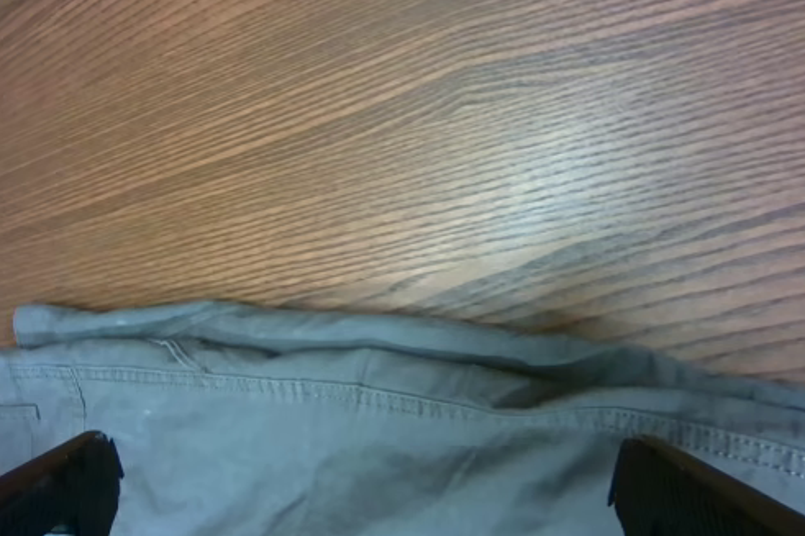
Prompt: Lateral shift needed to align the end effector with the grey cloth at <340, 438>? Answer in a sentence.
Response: Lining my fingers up with the grey cloth at <340, 438> takes a sideways move of 15mm left.

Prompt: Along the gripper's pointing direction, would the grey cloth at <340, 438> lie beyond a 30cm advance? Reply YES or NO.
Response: NO

